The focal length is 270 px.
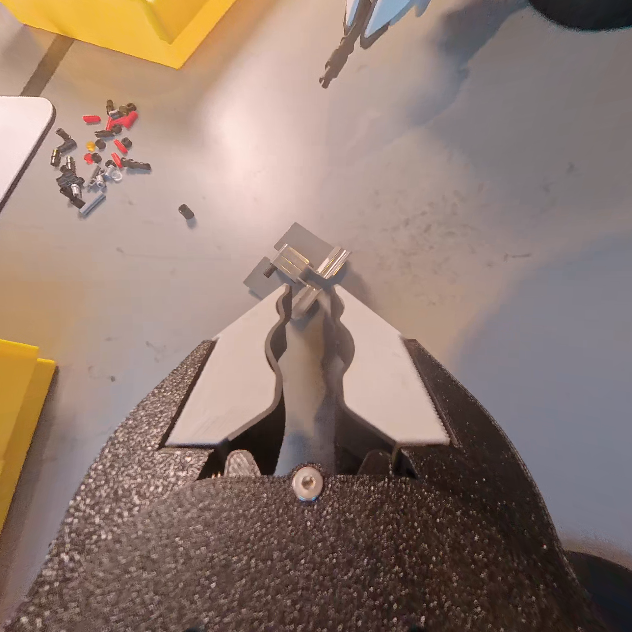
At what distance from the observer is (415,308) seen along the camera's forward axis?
0.157 metres

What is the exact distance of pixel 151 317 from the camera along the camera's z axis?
0.184 metres

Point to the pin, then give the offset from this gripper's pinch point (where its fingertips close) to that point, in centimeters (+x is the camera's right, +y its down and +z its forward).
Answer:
(336, 65), offset (1.0, -10.5, -2.7)

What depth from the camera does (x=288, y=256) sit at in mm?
162

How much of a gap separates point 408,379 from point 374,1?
0.170 metres

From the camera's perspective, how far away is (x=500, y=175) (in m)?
0.171

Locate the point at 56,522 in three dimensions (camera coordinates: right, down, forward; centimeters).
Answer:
(-15.3, 12.2, 15.7)

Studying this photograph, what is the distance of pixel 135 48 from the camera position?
254mm

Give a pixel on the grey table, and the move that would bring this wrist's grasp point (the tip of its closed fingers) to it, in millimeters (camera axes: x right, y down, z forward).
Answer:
(444, 205), offset (84, -58, 20)

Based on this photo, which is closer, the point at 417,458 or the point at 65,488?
the point at 417,458

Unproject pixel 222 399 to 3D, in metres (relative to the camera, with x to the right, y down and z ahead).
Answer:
(-0.026, 0.023, 0.073)

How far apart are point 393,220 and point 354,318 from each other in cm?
9.9

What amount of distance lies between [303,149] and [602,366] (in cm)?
22.8

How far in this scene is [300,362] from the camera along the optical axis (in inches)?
6.29

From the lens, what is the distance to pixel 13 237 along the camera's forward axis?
0.227 m

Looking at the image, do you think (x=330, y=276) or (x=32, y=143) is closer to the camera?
(x=330, y=276)

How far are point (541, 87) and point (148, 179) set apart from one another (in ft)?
0.989

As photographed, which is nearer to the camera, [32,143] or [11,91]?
[32,143]

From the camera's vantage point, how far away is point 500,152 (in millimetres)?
176
